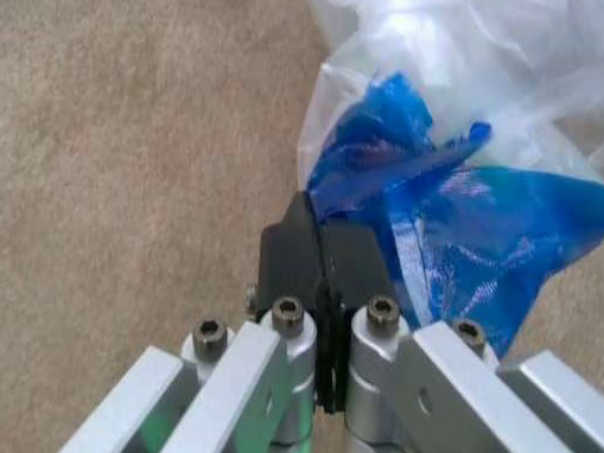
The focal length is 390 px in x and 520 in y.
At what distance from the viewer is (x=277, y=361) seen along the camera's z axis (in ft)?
0.262

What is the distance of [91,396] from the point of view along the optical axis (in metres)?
0.357

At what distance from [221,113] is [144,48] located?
4.67 inches

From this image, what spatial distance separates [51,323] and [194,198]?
0.565ft

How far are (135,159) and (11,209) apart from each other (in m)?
0.131

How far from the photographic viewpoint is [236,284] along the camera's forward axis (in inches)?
16.60

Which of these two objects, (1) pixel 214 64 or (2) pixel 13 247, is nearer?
(2) pixel 13 247

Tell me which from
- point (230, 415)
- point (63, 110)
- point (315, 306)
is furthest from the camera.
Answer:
point (63, 110)

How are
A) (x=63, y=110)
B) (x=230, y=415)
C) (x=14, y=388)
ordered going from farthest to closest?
(x=63, y=110), (x=14, y=388), (x=230, y=415)

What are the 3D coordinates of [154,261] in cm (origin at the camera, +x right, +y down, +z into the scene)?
(-16.0, 2.9, 41.0)

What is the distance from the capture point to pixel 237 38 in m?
0.511

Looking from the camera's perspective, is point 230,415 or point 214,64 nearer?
point 230,415

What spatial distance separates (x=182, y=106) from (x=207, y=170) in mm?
72

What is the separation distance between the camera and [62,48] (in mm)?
448

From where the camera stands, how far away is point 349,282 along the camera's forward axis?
0.337ft

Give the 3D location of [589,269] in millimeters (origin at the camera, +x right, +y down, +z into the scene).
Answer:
(385, 43, 543)

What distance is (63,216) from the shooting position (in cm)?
39.6

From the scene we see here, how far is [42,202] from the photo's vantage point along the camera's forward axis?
1.293 ft

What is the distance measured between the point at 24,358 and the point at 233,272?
0.209 m

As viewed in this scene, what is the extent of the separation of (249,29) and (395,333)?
1.606 feet

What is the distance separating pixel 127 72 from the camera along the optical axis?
46.1cm

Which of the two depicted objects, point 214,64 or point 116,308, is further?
point 214,64

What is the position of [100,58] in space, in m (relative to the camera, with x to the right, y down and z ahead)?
(-0.250, -0.156, 0.457)
